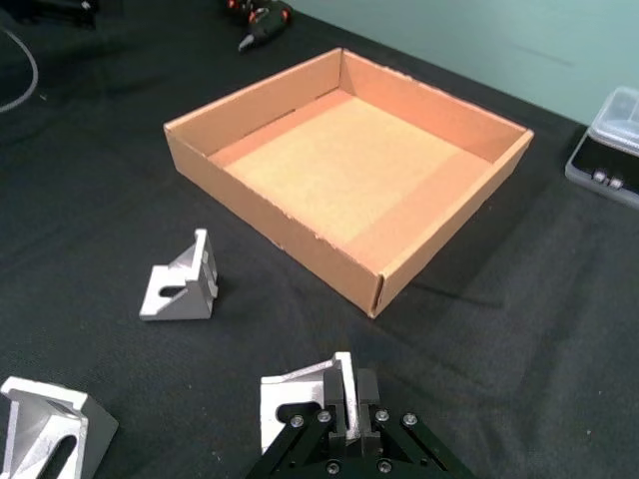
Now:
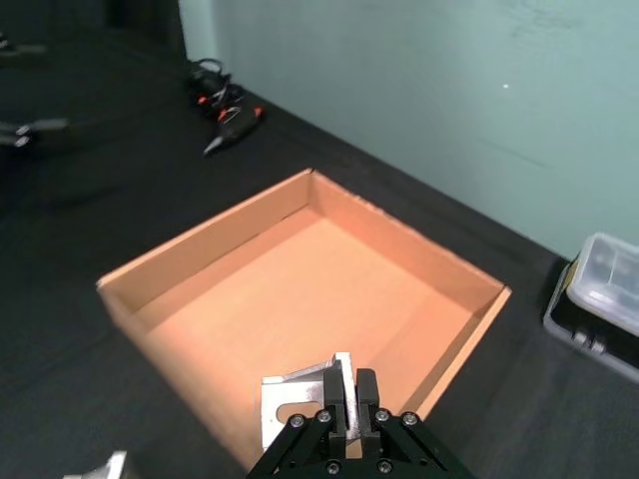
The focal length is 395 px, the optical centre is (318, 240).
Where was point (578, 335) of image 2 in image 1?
[597, 175]
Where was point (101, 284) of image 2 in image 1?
[168, 127]
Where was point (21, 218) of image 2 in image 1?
[84, 101]
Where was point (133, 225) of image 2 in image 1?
[182, 105]
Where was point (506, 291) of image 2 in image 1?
[529, 133]
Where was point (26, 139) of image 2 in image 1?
[88, 5]
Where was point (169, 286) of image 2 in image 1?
[221, 145]
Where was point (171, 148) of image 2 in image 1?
[207, 48]
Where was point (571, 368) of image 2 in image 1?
[590, 205]
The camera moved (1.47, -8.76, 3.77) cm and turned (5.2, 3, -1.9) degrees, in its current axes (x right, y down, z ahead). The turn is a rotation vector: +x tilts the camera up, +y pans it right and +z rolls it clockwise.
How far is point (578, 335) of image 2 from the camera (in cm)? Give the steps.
Match in image 1: (597, 175)
Lens distortion: small
Without the rotation = (597, 175) rotated by (-5.2, -3, 1.9) degrees = (566, 221)
Parallax in y = 221 - 335 = -114 px
Pixels from centre = 221 - 240 = -19 px
Depth = (focal length · move down - pixels from centre · move ahead) / parallax = (395 · (-8.76) - (-19) · 3.77) / (-114) = (-3460.2 - (-71.63)) / (-114) = -3388.57 / (-114) = 29.7 cm
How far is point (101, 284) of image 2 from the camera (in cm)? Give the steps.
Match in image 1: (168, 127)
Lens distortion: small
Without the rotation = (168, 127) rotated by (-5.2, -3, 1.9) degrees = (151, 158)
Parallax in y = 158 - 284 = -126 px
Pixels from centre = 158 - 240 = -82 px
Depth = (focal length · move down - pixels from centre · move ahead) / parallax = (395 · (-8.76) - (-82) · 3.77) / (-126) = (-3460.2 - (-309.14)) / (-126) = -3151.06 / (-126) = 25.0 cm
